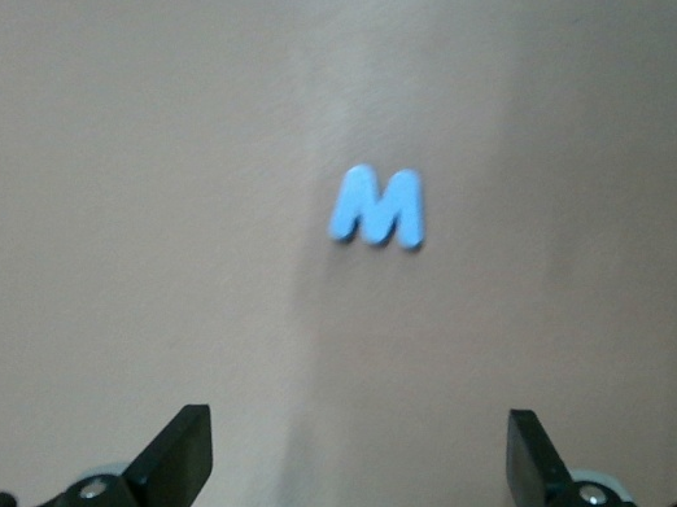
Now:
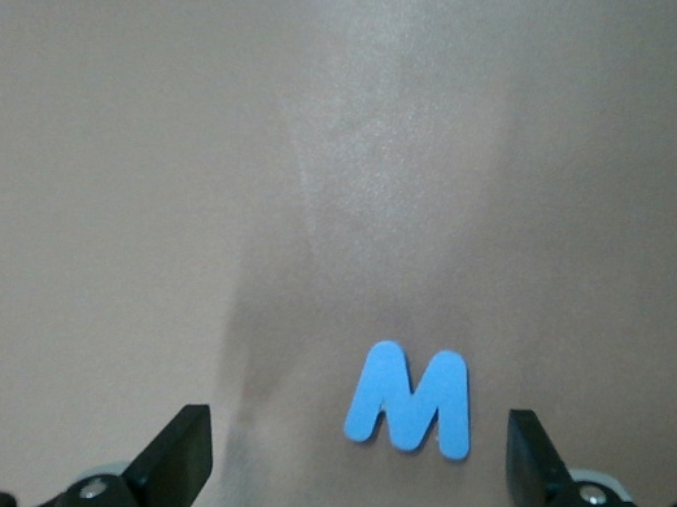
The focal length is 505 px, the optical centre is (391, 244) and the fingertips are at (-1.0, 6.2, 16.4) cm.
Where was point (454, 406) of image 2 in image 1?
[411, 208]
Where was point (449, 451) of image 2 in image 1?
[407, 241]
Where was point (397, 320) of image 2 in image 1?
[368, 150]
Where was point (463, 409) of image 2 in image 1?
[417, 209]
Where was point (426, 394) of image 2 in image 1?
[390, 201]
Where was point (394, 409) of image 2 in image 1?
[367, 212]
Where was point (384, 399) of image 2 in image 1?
[359, 206]
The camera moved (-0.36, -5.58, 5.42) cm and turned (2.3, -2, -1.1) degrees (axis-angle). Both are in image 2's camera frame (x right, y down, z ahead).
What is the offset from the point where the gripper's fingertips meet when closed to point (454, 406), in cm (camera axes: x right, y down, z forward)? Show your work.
Match in image 1: (411, 208)
Lens distortion: small
Without the rotation = (411, 208) rotated by (-2.3, 2, 1.1) degrees = (429, 229)
Parallax in y = 229 - 406 = -177 px
Pixels from centre = 229 - 244 = -15 px
Depth = (focal length * move down - pixels from centre * move ahead) / parallax = (505 * (-5.58) - (-15) * 5.42) / (-177) = (-2817.9 - (-81.3)) / (-177) = -2736.6 / (-177) = 15.5 cm
Right of the camera = (x - centre x) * depth / focal length = (454 - 391) * 15.5 / 505 = 1.9 cm
Down from the camera = (y - centre y) * depth / focal length = (406 - 244) * 15.5 / 505 = 5.0 cm
Offset = (right, down, depth) - fingertips = (1.9, 5.0, 15.5) - (-1.0, 6.2, 16.4) = (2.9, -1.2, -0.9) cm
Between the fingers? maybe
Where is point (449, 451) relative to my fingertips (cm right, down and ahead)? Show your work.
Match in image 1: (407, 241)
Lens distortion: small
Without the rotation = (407, 241) rotated by (-2.3, 2, 1.1) degrees = (425, 262)
Parallax in y = 262 - 451 = -189 px
Pixels from centre = 262 - 244 = 18 px
Depth = (focal length * move down - pixels from centre * move ahead) / parallax = (505 * (-5.58) - 18 * 5.42) / (-189) = (-2817.9 - 97.56) / (-189) = -2915.46 / (-189) = 15.4 cm
Right of the camera = (x - centre x) * depth / focal length = (449 - 391) * 15.4 / 505 = 1.8 cm
Down from the camera = (y - centre y) * depth / focal length = (451 - 244) * 15.4 / 505 = 6.3 cm
Offset = (right, down, depth) - fingertips = (1.8, 6.3, 15.4) - (-1.0, 6.2, 16.4) = (2.8, 0.1, -1.0) cm
Between the fingers? maybe
